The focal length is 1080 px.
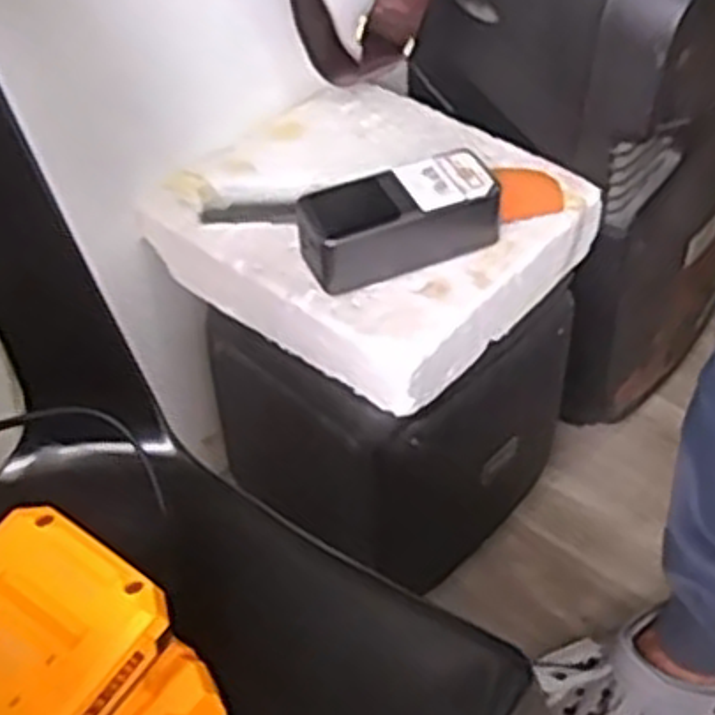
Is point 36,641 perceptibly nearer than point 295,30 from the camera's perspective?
Yes

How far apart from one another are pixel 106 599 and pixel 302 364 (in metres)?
0.359

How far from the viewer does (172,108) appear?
77.6 cm

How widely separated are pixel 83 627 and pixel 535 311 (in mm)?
473

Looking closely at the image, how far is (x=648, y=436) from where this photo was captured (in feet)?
3.397

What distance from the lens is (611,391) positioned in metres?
0.989

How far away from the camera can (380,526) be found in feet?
2.606

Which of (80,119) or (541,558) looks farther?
(541,558)

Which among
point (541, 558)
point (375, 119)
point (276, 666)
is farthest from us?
point (541, 558)

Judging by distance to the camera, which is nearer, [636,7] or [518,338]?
[636,7]

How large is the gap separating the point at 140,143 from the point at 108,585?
0.435 m

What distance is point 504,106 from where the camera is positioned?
831 millimetres

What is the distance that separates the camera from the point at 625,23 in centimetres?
70.0

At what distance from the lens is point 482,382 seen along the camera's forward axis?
776 mm

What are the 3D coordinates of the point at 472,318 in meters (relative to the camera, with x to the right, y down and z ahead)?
(0.077, -0.026, 0.709)

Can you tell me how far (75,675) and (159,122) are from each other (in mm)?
474

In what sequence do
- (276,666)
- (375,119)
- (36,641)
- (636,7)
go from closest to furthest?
(36,641) < (276,666) < (636,7) < (375,119)

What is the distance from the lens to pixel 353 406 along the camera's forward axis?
733 mm

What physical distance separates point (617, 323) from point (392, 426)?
275 mm

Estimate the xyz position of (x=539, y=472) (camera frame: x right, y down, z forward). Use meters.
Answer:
(0.165, 0.104, 0.960)

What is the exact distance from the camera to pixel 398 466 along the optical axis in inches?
29.93

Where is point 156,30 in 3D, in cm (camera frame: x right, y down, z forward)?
(-13.1, -21.7, 73.8)

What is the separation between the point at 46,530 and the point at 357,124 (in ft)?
1.627
